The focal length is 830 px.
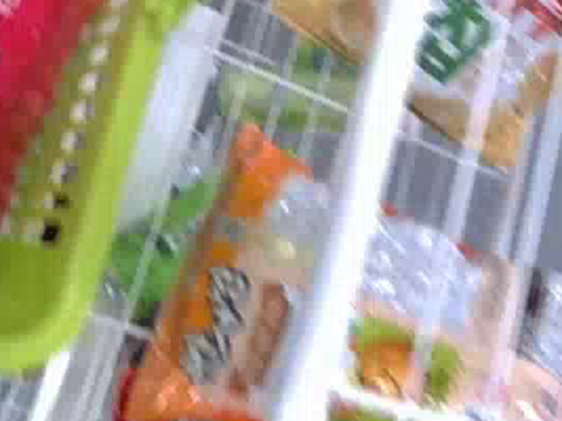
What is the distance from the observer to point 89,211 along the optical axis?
0.280m

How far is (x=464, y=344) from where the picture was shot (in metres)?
0.420

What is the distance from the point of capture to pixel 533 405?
41.3cm

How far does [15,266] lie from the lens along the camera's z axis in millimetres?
300

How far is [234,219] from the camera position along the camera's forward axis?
425 millimetres

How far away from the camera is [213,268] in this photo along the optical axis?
424mm

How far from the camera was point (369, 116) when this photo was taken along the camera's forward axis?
202 millimetres

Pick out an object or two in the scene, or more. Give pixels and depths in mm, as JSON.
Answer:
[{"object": "green basket", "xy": [5, 310], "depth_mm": 286}]

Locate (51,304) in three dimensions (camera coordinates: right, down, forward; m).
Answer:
(-0.077, 0.031, 0.280)

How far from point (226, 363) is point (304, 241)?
72 mm

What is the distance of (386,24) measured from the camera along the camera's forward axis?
20.9 cm

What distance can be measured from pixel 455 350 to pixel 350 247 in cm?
24.0

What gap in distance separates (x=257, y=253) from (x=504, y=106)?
17.2 centimetres

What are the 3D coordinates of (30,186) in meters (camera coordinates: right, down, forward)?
(-0.093, -0.009, 0.306)
